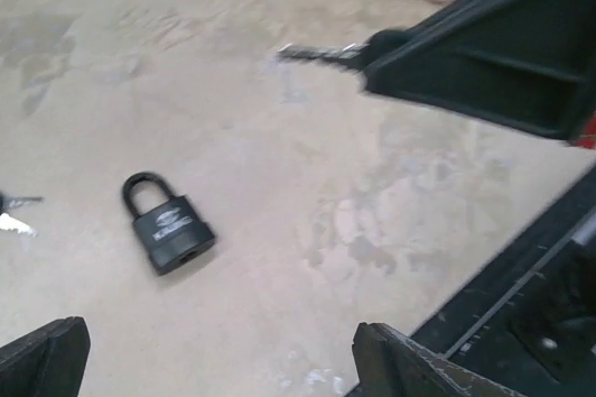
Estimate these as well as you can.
### Nudging the black padlock so it sits further from the image's vertical centre line means moving it which way, right or left?
Left

### Does the right side of the frame lie nearer to the black padlock than the left side does?
No

